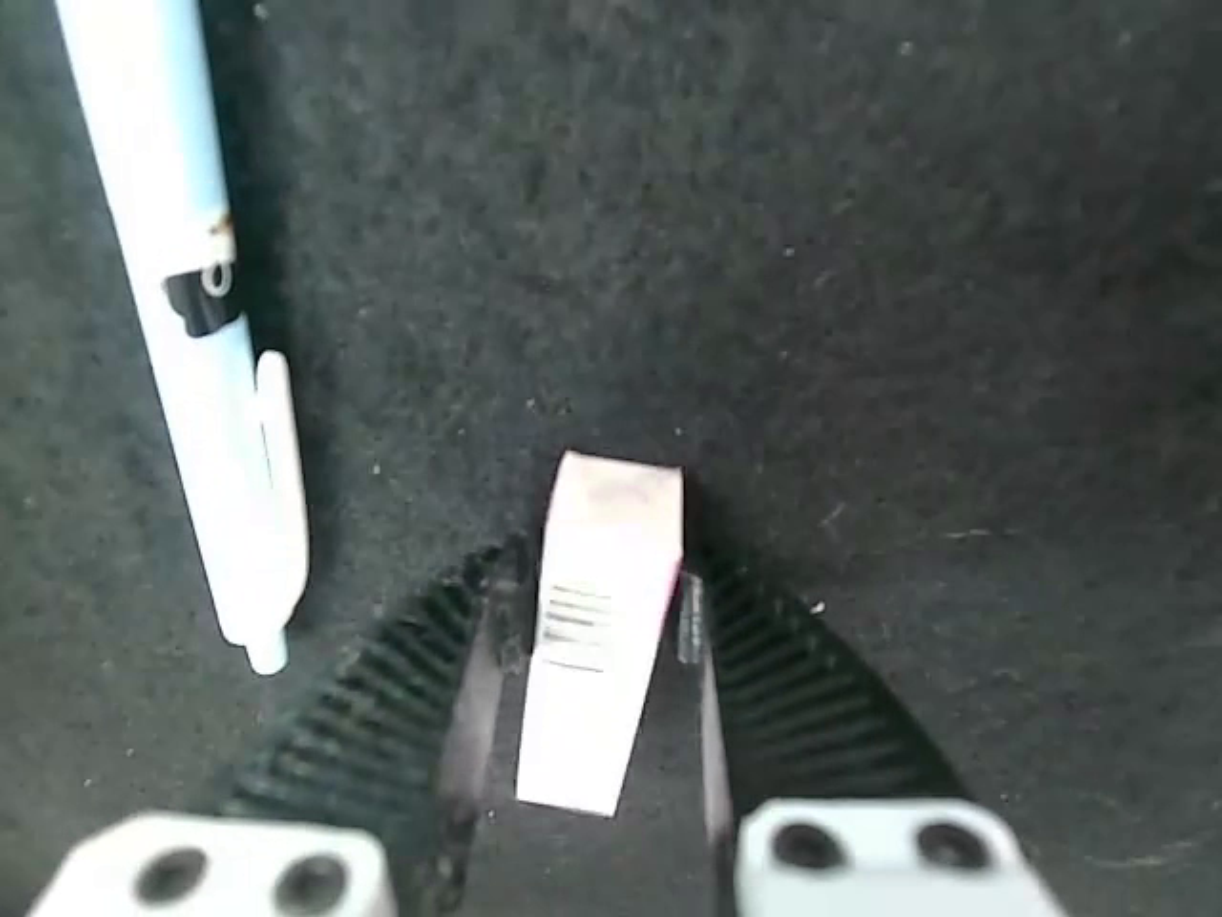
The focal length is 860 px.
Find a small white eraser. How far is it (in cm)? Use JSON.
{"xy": [594, 652], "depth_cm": 12.1}
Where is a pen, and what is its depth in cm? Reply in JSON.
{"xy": [193, 308], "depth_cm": 9.6}
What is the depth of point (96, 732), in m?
0.171
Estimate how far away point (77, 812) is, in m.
0.195
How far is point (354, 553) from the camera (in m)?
0.127
